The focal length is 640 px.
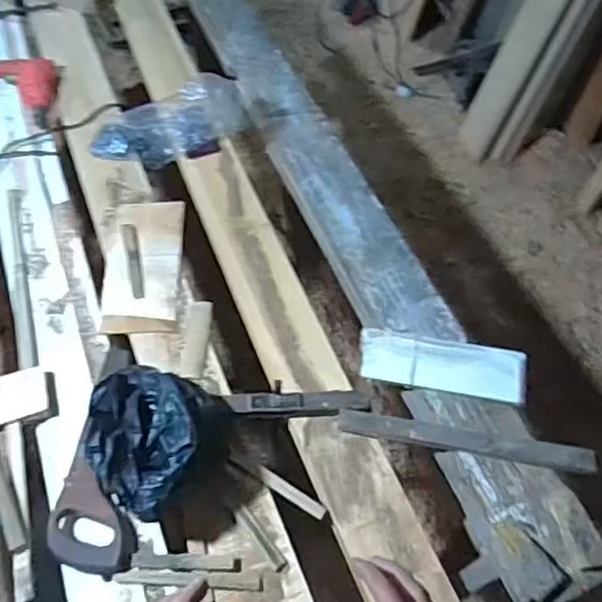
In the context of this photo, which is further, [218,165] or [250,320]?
[218,165]

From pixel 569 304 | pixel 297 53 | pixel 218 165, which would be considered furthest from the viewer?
pixel 297 53

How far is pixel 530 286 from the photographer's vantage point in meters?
1.799

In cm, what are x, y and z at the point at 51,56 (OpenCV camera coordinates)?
(-61.6, -60.3, 155.8)

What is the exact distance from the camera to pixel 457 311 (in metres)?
1.878

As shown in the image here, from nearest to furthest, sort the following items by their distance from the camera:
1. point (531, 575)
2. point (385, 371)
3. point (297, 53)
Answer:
point (531, 575), point (385, 371), point (297, 53)

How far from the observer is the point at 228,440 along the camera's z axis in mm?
977

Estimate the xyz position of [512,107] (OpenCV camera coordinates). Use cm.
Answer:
(65.0, -59.4, 190.5)

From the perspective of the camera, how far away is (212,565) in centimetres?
90.9

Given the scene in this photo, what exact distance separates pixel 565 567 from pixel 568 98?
1531 millimetres

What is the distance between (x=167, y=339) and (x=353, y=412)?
34.1 centimetres

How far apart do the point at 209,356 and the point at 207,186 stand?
16.37 inches

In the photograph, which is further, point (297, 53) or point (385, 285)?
point (297, 53)

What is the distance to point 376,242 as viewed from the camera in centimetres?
121.8

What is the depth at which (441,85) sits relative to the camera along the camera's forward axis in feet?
7.080

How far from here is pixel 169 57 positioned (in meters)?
1.558

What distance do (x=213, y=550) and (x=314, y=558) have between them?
0.700 meters

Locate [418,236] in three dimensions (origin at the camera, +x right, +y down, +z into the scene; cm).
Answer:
(36.0, -19.9, 193.1)

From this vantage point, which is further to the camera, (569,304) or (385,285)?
(569,304)

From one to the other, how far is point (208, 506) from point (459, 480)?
37.8cm

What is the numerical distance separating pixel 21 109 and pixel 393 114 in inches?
48.03

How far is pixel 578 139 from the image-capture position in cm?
200.8

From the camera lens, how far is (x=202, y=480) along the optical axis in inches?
37.23
